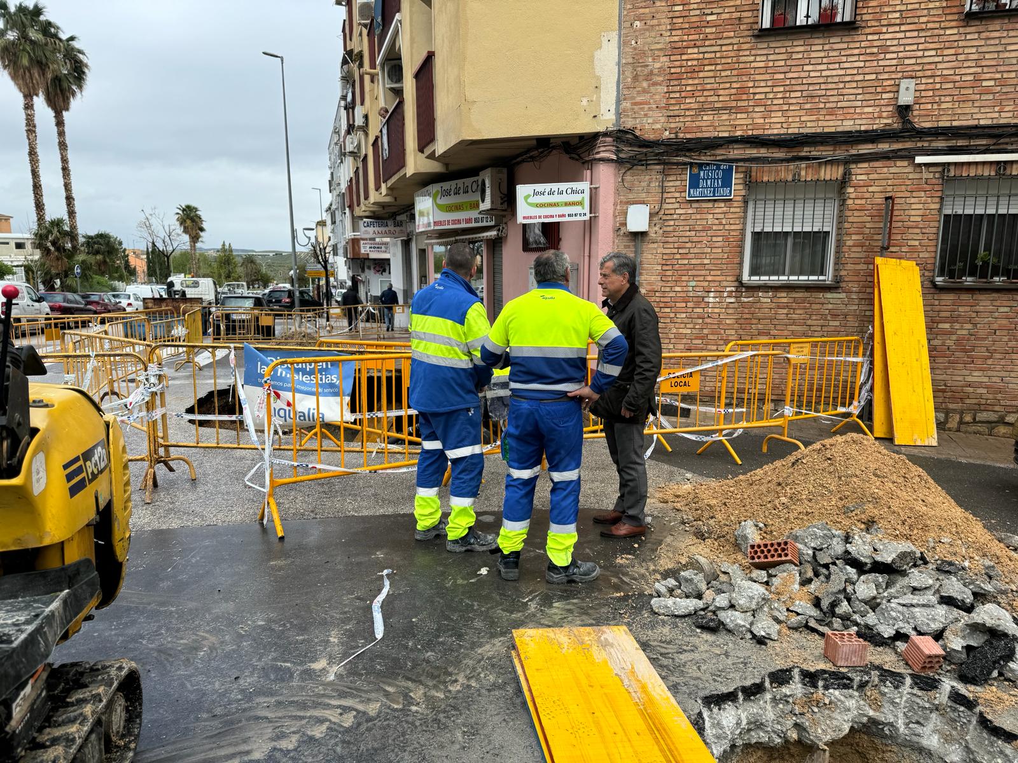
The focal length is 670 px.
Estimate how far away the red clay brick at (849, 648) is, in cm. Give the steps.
Edge pixels: (823, 648), (868, 648)
Real size: about 22.6 cm
Apparent size = 868 - 823 = 45 px
Distance = focal length * real size / apparent size = 670 * 22.6 / 45 = 336.5 cm
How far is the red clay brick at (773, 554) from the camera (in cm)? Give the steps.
Edge pixels: (747, 555), (798, 553)
Real size: about 33.3 cm
Apparent size = sqrt((798 - 747)^2 + (555 - 553)^2) = 51 px
Distance = focal length * real size / apparent size = 670 * 33.3 / 51 = 437.5 cm
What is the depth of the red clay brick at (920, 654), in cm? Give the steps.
Edge pixels: (901, 654), (945, 654)
Real size: about 21.5 cm
Apparent size = 945 - 901 = 44 px
Distance = focal length * real size / apparent size = 670 * 21.5 / 44 = 327.4 cm
